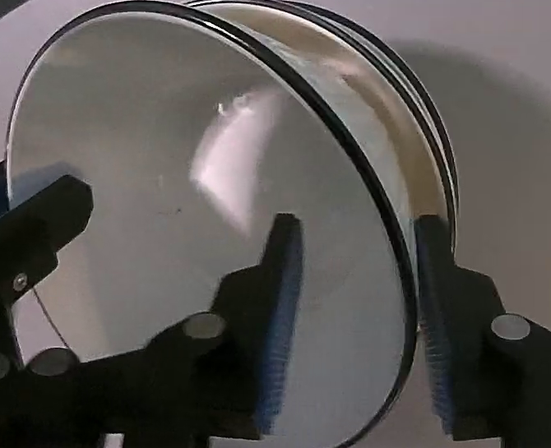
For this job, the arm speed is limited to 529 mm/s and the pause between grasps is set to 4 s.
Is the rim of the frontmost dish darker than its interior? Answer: Yes, it is darker.
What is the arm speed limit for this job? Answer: 529 mm/s
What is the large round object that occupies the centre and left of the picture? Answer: It is a white dish with a black rim, resembling a bowl or plate.
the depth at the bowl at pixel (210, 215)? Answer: approximately 15.6 cm
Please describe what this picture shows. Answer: The picture shows pale, dark-rimmed round dishes overlapping on a plain light surface, with the black fingers of a gripper in the foreground.
